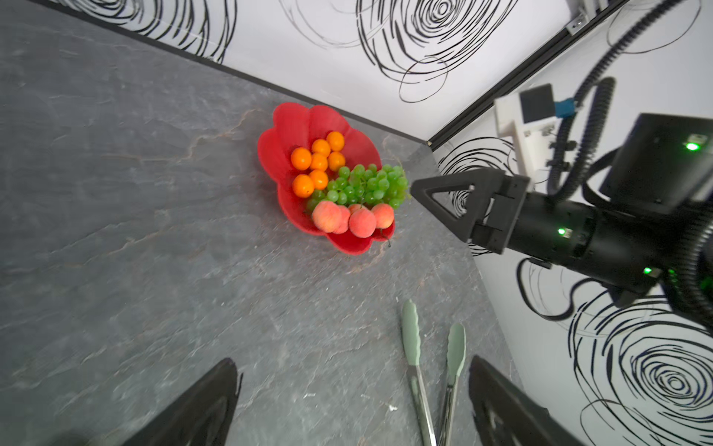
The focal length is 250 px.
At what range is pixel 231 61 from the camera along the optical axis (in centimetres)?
43.3

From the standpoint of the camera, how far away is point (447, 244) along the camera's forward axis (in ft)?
2.017

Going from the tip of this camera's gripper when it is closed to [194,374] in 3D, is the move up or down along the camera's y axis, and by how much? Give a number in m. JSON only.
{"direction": "down", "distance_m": 0.083}

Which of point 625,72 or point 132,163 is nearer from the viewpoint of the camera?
point 132,163

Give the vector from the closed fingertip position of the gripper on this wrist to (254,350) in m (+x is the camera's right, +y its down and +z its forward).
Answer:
(-0.111, 0.078, 0.184)

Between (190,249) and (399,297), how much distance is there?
1.066 feet

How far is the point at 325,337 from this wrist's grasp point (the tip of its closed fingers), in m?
0.260

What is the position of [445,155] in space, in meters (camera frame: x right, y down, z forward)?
(0.291, -0.211, 0.797)

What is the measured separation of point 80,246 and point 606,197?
0.454m

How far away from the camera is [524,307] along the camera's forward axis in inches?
24.95

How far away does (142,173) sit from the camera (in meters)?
0.277

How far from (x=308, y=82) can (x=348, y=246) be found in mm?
347

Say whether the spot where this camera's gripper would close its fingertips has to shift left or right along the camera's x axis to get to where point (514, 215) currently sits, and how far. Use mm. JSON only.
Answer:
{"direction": "right", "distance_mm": 135}

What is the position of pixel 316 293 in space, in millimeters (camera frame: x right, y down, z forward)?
(-53, 88, 352)

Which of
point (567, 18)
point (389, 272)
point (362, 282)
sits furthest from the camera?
point (567, 18)

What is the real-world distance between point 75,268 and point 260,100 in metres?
0.322

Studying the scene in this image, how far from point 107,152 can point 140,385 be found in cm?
22.3

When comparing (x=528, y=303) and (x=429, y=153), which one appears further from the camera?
(x=429, y=153)

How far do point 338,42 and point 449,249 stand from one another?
48.0 cm

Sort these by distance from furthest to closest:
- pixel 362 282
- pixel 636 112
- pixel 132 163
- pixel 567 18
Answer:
pixel 567 18 → pixel 636 112 → pixel 362 282 → pixel 132 163

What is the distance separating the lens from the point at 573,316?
563 mm

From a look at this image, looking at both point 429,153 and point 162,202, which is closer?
point 162,202

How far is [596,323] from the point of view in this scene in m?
0.536

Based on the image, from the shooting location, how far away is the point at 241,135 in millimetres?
375

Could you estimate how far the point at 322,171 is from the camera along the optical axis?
40.2 cm

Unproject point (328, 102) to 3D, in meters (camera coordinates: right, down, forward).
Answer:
(-0.058, -0.262, 0.567)

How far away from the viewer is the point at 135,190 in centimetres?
26.8
